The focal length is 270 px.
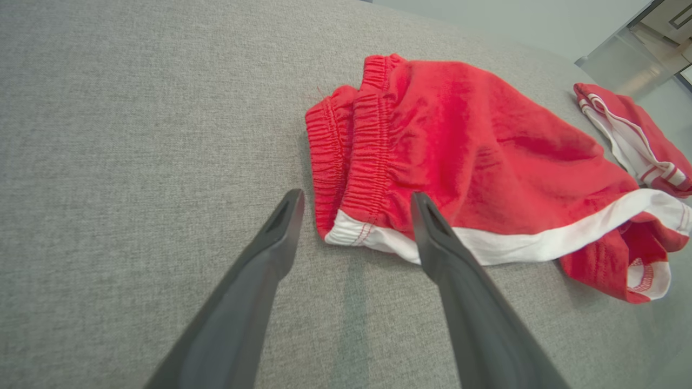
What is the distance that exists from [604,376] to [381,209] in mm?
226

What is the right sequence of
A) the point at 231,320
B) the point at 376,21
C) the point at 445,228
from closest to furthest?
the point at 231,320, the point at 445,228, the point at 376,21

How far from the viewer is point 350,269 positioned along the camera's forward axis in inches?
5.58

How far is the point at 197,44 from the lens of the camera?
178 millimetres

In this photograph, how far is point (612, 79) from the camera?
5.767 feet

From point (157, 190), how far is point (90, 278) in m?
0.046

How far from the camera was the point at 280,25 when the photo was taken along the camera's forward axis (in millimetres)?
216

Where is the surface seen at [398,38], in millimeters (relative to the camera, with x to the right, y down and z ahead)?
(54, -153, 269)

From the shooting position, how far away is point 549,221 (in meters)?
0.159

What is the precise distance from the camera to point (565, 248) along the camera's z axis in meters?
0.160

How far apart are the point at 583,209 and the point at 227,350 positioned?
0.720 ft

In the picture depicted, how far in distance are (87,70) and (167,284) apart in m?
0.135

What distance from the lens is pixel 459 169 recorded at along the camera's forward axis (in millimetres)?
123

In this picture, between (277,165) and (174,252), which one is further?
(277,165)

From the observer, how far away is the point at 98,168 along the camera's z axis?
0.404 ft

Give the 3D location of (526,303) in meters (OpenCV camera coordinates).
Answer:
(0.120, 0.079, 0.170)

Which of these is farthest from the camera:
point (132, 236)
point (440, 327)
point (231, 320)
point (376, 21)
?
point (376, 21)

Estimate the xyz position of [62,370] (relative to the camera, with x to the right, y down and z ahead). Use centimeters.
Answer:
(-10.8, 7.1, 9.0)

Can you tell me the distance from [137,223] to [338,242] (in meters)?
0.095

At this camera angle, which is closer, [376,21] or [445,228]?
[445,228]

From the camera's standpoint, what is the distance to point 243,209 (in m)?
0.137

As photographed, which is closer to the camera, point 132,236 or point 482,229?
point 132,236

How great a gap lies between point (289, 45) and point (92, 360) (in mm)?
219
